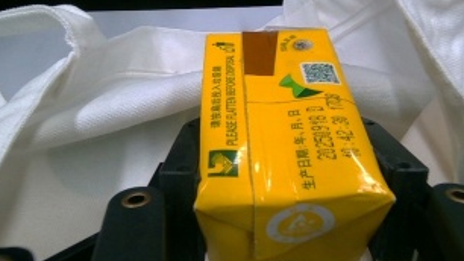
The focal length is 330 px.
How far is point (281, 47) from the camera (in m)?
0.081
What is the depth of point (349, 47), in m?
0.192
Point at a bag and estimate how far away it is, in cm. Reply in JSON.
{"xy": [457, 62], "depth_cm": 11.8}
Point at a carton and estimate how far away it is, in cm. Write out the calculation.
Location: (296, 198)
Edge pixels: (200, 163), (376, 163)
Size in the image = 376 - 200 = 176 px
Physical size ≈ 3.5 cm
Depth = focal length × physical size / size in the image = 330 × 3.5 / 176 = 6.6 cm
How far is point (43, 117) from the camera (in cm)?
12.1
